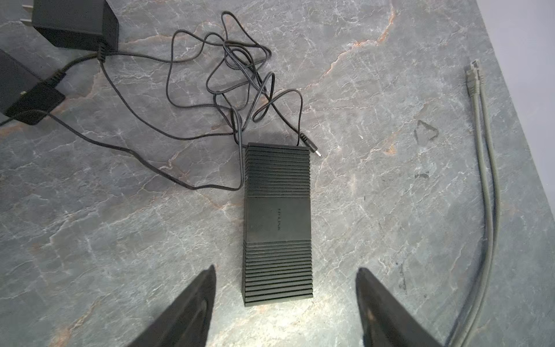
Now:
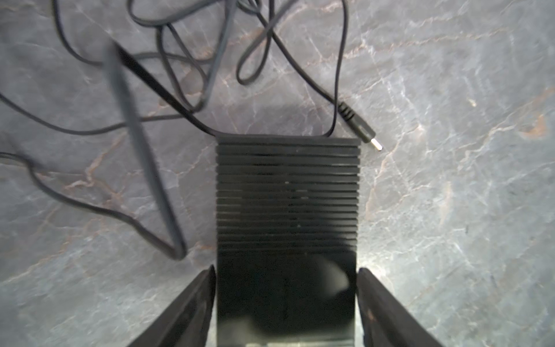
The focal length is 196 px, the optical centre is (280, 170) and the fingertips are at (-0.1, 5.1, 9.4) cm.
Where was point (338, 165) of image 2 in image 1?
[300, 158]
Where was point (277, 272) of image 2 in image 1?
[275, 206]
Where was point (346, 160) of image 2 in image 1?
[304, 155]
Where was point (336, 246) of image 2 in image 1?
[301, 195]
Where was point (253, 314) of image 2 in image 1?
[263, 227]
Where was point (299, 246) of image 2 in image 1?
[285, 194]
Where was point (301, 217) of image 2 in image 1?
[285, 181]
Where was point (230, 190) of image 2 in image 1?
[253, 167]
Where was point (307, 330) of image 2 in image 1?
[290, 235]
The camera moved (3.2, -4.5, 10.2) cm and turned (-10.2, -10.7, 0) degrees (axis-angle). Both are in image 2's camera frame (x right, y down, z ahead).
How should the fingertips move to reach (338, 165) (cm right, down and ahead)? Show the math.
Same point in image 1: (300, 158)
Lens distortion: small
Without the rotation = (300, 158) rotated by (10.2, 10.7, 0) degrees = (339, 121)
Parallax in y = 121 − 165 = -44 px
Pixels from centre = 121 − 170 = -49 px
Depth = (focal length × move down − pixels from centre × move ahead) / parallax = (196 × (-4.5) − (-49) × 10.2) / (-44) = (-882 − (-499.8)) / (-44) = -382.2 / (-44) = 8.7 cm
Right of the camera = (x − centre x) × depth / focal length = (338 − 280) × 8.7 / 196 = 2.6 cm
Down from the camera = (y − centre y) × depth / focal length = (165 − 170) × 8.7 / 196 = -0.2 cm
Offset = (right, down, depth) − fingertips = (2.6, -0.2, 8.7) − (-0.1, 5.1, 9.4) = (2.7, -5.3, -0.7) cm
Between the fingers? no
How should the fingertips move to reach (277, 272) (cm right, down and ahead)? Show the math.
Same point in image 1: (275, 206)
Lens distortion: small
Without the rotation = (275, 206) rotated by (10.2, 10.7, 0) degrees = (312, 171)
Parallax in y = 171 − 272 = -101 px
Pixels from centre = 171 − 170 = 1 px
Depth = (focal length × move down − pixels from centre × move ahead) / parallax = (196 × (-4.5) − 1 × 10.2) / (-101) = (-882 − 10.2) / (-101) = -892.2 / (-101) = 8.8 cm
Right of the camera ≈ -0.1 cm
Down from the camera ≈ 4.3 cm
Offset = (right, down, depth) − fingertips = (-0.1, 4.3, 8.8) − (-0.1, 5.1, 9.4) = (0.0, -0.8, -0.6) cm
Between the fingers? yes
